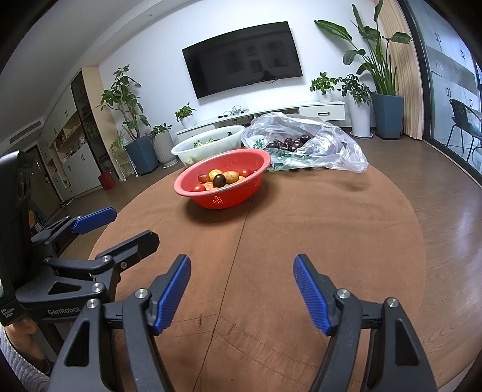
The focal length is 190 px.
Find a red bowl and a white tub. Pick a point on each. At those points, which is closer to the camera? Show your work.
Red bowl: pixel (235, 194), depth ≈ 30.0 cm
White tub: pixel (188, 154), depth ≈ 46.2 cm
Comparison: 30.0 < 46.2
Answer: red bowl
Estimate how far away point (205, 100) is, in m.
2.103
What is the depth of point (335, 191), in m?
0.300
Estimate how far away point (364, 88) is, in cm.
136.3
